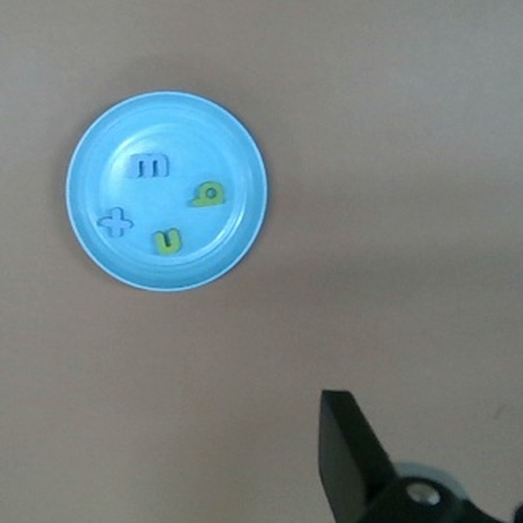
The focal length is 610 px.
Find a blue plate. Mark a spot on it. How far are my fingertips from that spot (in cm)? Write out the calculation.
Where the fingertips would meet: at (138, 424), depth ≈ 16.4 cm
Blue plate: at (166, 177), depth ≈ 62.9 cm
Ahead = object depth - fingertip depth = 62.9 - 16.4 = 46.5 cm
Right of the fingertips ≈ -0.1 cm
Down from the fingertips ≈ -7.8 cm
Straight-line distance = √(ahead² + right² + down²) = √(46.5² + (-0.1)² + (-7.8)²) = 47.1 cm
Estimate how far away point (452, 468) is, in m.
0.68
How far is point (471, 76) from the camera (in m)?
0.64
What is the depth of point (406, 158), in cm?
64.3
